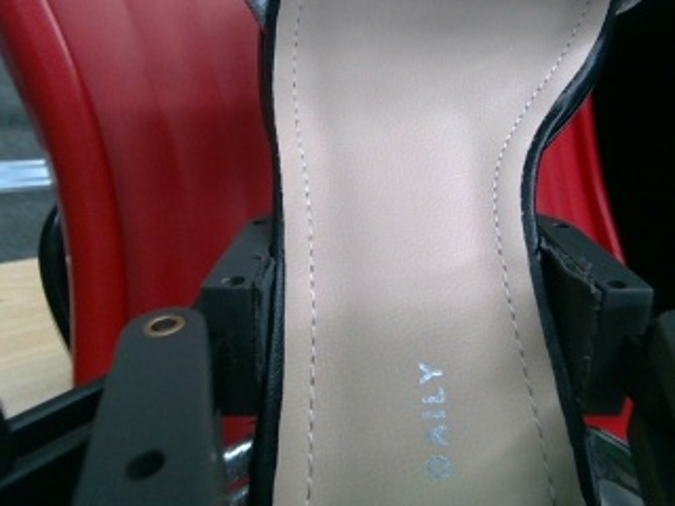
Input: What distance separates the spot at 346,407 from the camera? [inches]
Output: 3.2 in
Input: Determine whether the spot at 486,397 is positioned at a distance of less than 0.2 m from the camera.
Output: yes
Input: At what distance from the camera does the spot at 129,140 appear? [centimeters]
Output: 13.3 cm
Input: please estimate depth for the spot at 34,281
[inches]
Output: 18.2 in
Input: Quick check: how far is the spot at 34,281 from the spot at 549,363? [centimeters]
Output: 50.2 cm
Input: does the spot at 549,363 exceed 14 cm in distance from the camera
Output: no
